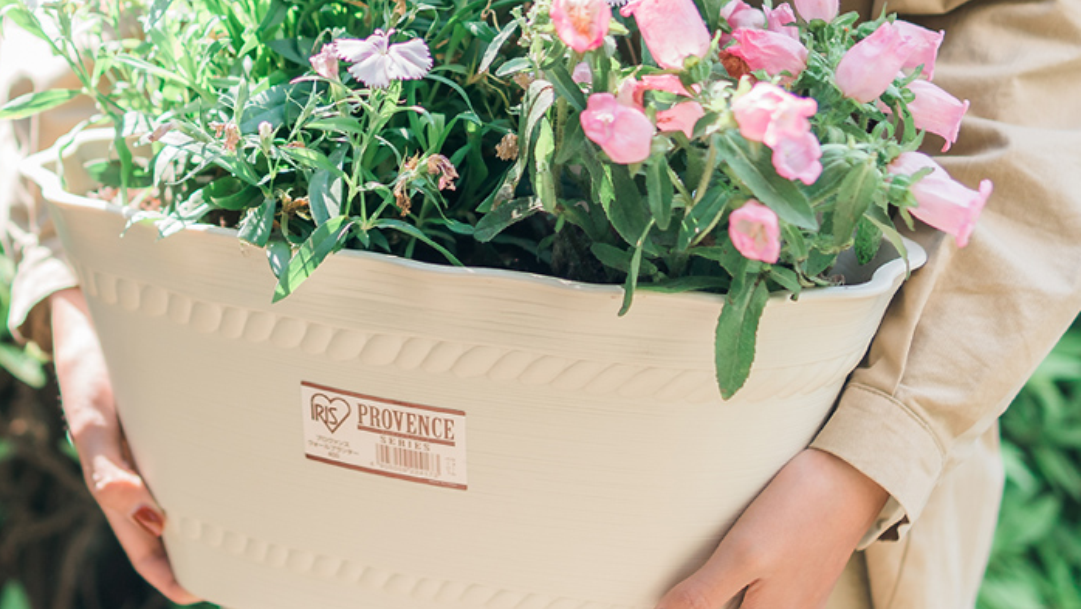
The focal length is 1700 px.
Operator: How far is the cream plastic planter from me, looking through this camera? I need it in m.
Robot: 0.720
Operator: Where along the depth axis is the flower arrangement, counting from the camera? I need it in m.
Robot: 0.744
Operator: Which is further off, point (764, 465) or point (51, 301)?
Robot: point (51, 301)
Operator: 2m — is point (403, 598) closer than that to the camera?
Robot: Yes
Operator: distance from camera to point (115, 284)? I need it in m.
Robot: 0.782
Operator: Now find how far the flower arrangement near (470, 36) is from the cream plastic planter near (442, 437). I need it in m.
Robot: 0.175
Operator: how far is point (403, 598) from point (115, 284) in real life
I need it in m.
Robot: 0.196
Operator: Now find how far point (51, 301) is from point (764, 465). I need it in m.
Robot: 0.421
